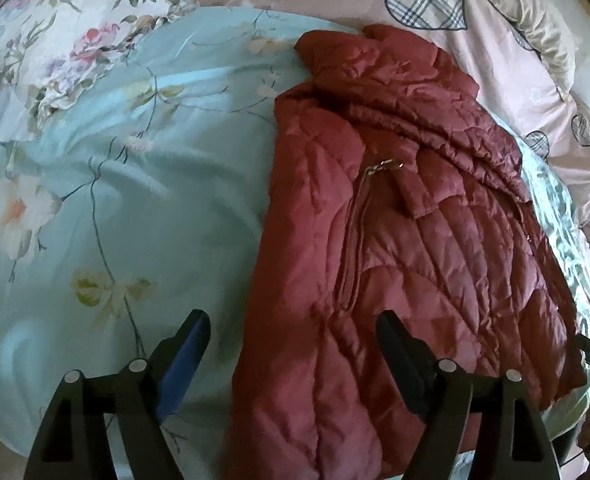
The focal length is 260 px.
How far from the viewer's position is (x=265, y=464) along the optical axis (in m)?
0.071

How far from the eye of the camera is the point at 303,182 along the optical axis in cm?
15.9

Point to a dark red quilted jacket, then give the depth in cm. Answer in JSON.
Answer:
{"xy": [408, 238], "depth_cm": 19.3}

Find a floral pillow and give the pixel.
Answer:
(68,43)

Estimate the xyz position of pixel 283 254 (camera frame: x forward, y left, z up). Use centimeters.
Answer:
(12.5, 0.6, -0.7)

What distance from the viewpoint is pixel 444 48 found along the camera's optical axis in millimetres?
378

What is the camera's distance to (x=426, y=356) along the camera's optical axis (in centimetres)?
7.6

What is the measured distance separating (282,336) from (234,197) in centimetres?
12.3

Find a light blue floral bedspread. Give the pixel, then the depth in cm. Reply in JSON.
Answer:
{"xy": [118, 180], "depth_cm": 17.0}

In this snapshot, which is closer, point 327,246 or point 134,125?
point 327,246

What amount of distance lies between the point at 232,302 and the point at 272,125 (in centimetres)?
19.1

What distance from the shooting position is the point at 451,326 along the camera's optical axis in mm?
160

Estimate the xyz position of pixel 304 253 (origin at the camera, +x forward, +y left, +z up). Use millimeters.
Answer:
(128, -5, -7)

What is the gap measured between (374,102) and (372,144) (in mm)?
49

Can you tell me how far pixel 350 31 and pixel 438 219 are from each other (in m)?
0.432

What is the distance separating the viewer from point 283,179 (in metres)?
0.162

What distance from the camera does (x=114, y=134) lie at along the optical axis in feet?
0.646

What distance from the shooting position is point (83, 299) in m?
0.131

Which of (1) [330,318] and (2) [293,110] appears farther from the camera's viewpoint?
(2) [293,110]
